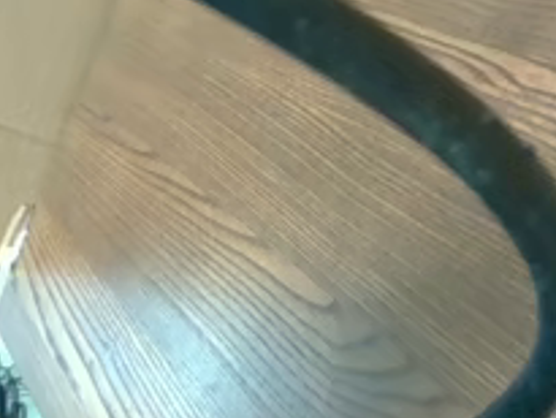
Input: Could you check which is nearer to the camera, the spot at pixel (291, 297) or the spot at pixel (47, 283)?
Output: spot at pixel (291, 297)
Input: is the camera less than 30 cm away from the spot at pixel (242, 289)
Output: no
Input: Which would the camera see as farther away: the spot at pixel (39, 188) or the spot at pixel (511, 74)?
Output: spot at pixel (39, 188)
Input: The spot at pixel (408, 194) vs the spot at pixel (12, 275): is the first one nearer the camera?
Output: yes
